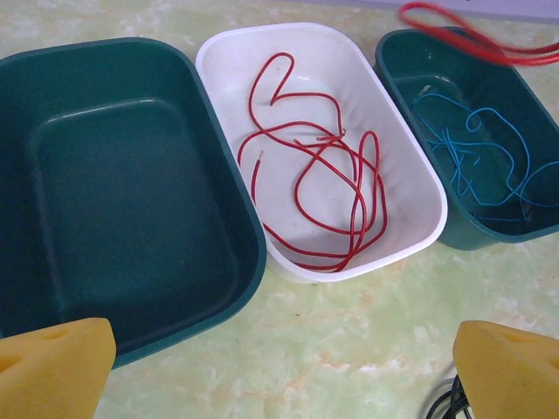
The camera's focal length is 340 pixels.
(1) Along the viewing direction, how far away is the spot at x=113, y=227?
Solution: 28.1 centimeters.
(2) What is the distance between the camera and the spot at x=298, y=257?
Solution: 30.0 centimeters.
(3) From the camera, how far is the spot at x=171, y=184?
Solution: 30.5 centimeters.
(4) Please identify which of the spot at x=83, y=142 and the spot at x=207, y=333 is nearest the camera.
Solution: The spot at x=207, y=333.
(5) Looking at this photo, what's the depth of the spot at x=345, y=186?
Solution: 34.2 centimeters.
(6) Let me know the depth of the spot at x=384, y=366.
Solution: 28.1 centimeters.
